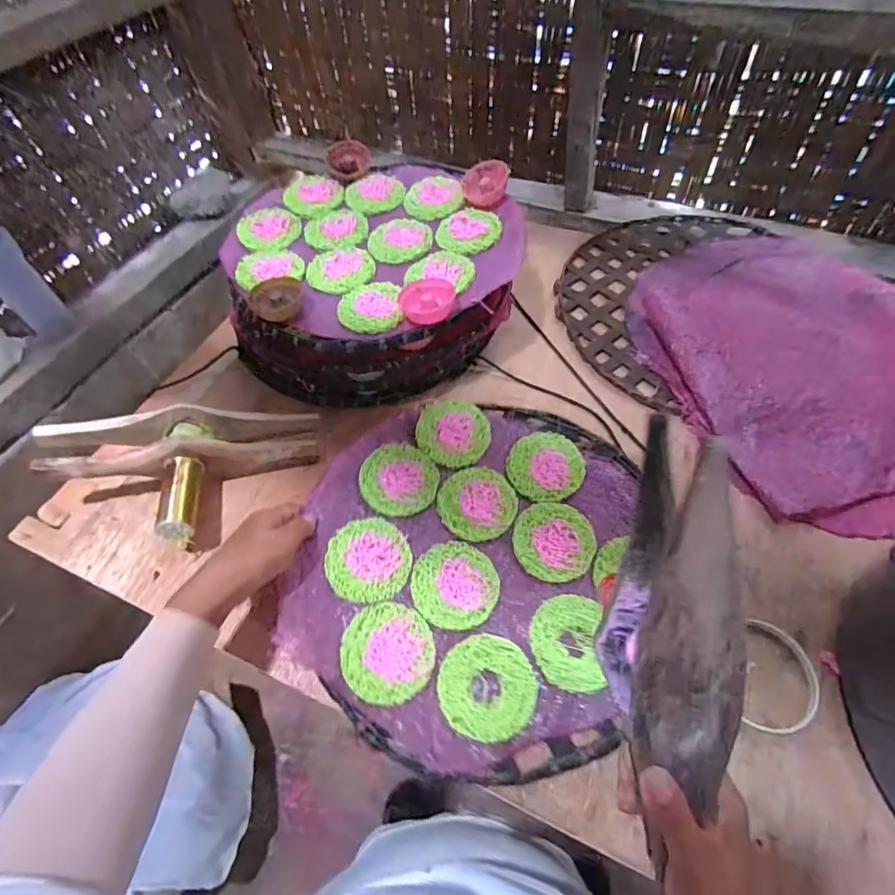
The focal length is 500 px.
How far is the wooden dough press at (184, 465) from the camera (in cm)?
52.4
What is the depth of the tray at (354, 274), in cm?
65.6
